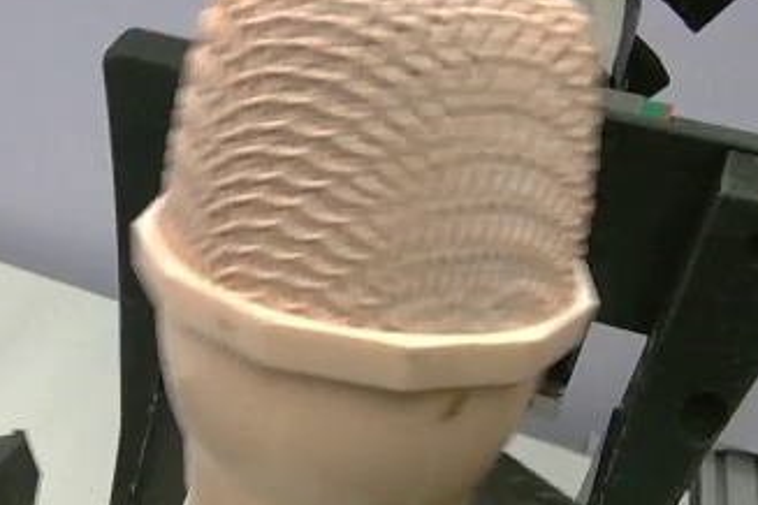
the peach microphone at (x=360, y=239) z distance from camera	3 in
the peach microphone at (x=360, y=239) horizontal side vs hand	right
